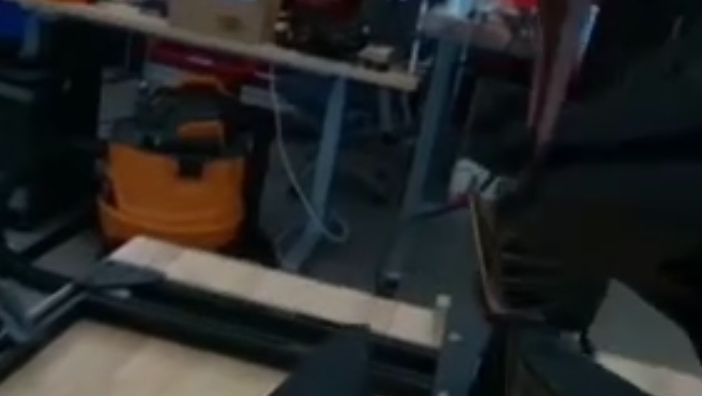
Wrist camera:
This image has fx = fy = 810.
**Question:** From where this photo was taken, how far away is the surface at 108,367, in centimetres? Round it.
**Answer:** 62cm

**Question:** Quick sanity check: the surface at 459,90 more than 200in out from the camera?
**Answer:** nope

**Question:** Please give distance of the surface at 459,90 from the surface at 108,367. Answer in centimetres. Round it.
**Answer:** 228cm

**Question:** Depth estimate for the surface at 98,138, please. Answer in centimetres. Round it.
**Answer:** 282cm

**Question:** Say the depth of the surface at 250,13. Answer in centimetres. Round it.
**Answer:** 266cm

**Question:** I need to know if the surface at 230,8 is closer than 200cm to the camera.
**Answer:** nope

